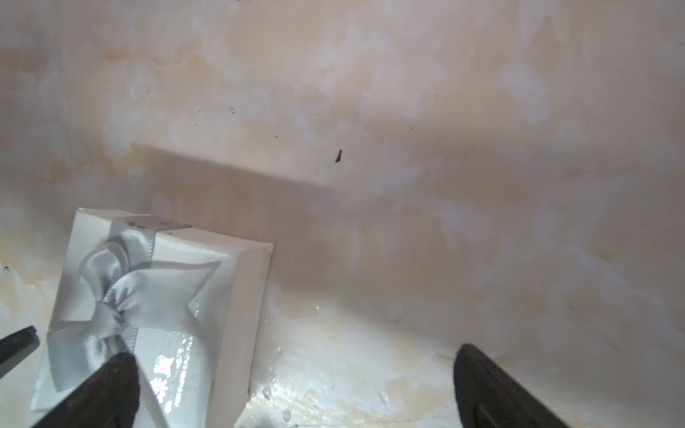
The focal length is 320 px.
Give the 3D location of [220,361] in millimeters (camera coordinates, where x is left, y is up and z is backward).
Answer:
(45, -50, -117)

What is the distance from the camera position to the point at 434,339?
0.485 feet

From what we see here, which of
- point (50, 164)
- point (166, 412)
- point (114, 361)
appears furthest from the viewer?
point (50, 164)

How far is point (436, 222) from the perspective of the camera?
14.8cm

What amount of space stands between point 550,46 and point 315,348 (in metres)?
0.16

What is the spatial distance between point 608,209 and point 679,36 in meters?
0.07

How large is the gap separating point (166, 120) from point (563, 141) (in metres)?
0.19

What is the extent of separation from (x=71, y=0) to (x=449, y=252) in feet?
0.84

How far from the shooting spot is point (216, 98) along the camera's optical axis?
159 millimetres

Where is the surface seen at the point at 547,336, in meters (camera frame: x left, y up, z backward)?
(-0.078, -0.044, -0.144)

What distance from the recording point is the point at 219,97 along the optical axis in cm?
15.9

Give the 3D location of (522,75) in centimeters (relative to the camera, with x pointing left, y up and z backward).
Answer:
(-7.5, 5.5, -14.6)

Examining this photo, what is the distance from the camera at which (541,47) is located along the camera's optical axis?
0.14m

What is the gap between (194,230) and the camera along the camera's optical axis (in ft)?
0.49

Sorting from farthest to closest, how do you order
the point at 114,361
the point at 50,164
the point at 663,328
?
1. the point at 50,164
2. the point at 663,328
3. the point at 114,361

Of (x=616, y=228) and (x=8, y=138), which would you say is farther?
(x=8, y=138)

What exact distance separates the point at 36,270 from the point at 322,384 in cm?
17.4

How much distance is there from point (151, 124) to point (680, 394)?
248mm

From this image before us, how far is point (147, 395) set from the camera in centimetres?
11.3

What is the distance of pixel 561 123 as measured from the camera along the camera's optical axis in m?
0.14

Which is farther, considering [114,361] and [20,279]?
[20,279]

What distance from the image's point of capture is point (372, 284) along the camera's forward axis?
0.15m

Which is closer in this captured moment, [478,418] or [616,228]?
[478,418]
